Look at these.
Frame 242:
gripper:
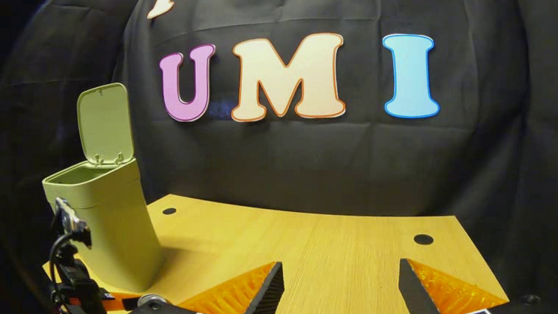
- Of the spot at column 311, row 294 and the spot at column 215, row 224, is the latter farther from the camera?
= Yes
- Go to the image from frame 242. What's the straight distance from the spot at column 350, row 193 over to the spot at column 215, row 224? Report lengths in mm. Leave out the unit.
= 434
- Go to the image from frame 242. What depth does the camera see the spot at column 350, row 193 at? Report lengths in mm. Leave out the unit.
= 677
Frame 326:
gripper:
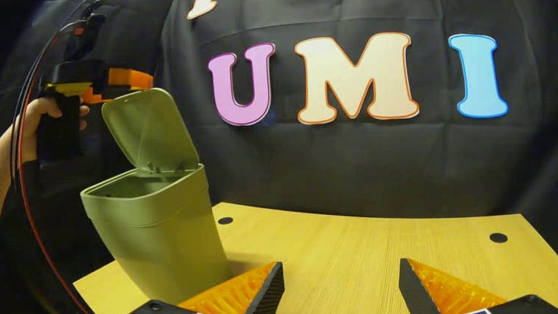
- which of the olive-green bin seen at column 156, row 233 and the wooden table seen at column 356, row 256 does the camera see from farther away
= wooden table
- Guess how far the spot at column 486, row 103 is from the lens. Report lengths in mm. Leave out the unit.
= 437
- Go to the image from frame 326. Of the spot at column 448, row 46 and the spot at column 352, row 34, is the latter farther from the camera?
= Yes
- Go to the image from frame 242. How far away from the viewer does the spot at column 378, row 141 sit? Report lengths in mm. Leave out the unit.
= 612
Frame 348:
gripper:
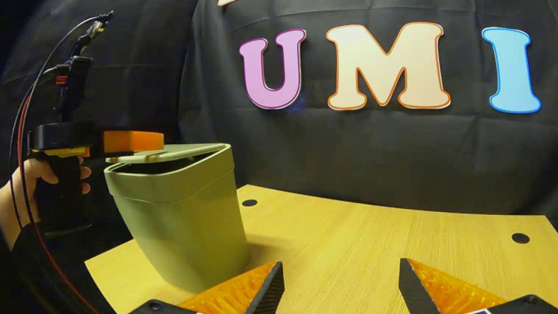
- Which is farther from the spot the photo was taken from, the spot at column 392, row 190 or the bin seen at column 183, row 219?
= spot at column 392, row 190
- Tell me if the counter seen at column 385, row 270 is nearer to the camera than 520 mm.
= Yes
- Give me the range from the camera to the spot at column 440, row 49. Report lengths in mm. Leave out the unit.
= 456
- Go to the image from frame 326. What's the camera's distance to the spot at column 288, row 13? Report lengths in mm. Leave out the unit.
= 667
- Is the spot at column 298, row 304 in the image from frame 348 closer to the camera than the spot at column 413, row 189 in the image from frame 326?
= Yes
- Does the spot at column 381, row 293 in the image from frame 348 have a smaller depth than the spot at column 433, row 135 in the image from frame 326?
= Yes
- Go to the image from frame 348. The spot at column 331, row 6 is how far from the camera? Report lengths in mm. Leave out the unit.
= 607
